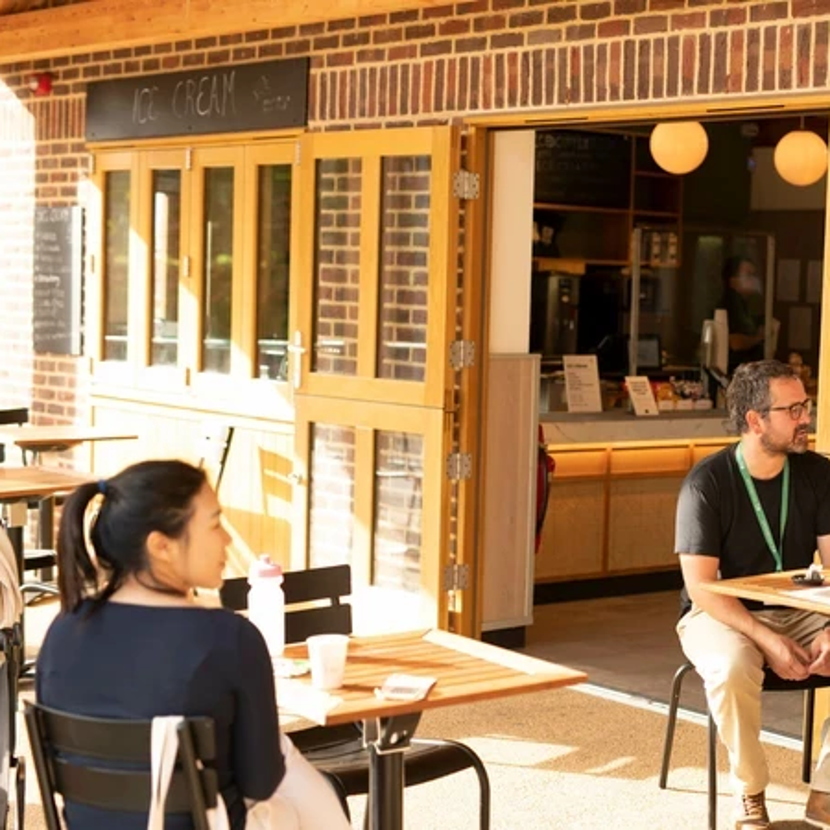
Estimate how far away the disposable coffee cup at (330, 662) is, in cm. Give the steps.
Endpoints: (328, 634), (328, 692)
True size ≈ 12.0 cm
Size in pixels = 692 - 634 = 58 px
Focal length ≈ 1830 px
Depth = focal length * true size / size in pixels = 1830 * 12.0 / 58 = 378.6 cm
